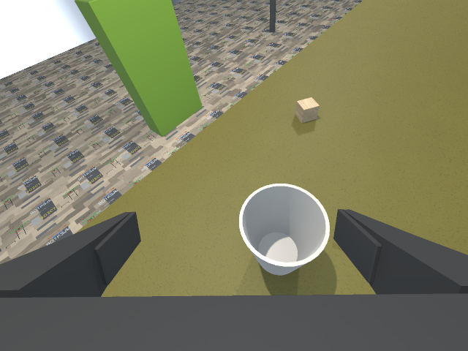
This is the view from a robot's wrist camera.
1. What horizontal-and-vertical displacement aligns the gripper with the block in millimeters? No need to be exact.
126mm to the right and 61mm up to line up with the block.
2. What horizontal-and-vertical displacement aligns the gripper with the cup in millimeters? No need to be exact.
59mm to the right and 77mm down to line up with the cup.
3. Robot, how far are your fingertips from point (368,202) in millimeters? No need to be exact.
Around 243mm to point (368,202).
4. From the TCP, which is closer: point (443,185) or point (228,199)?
point (228,199)
